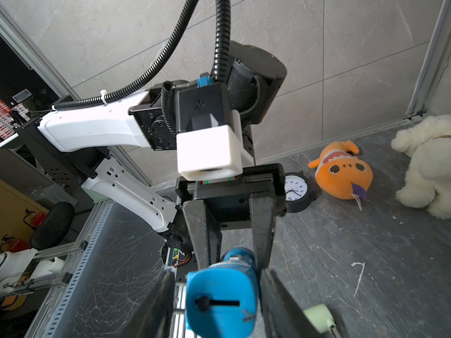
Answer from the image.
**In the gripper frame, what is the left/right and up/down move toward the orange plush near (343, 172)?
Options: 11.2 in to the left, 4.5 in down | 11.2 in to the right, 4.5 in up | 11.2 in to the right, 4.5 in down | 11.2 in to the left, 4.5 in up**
11.2 in to the right, 4.5 in down

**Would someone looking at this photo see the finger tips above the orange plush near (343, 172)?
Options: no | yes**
no

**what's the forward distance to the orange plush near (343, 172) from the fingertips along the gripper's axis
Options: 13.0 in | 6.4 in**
13.0 in

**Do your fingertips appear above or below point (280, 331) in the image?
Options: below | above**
above

